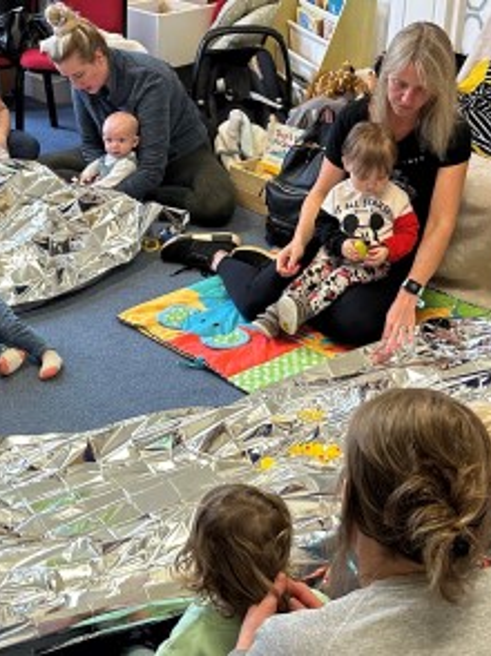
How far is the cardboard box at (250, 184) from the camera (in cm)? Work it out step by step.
Edge pixels: (258, 161), (259, 214)
Real size ≈ 22.6 cm
Apparent size = √((259 − 258)² + (214 − 161)²) = 53 px
Focal length ≈ 1060 px
Distance = focal length × real size ÷ apparent size = 1060 × 22.6 ÷ 53 = 452.0 cm
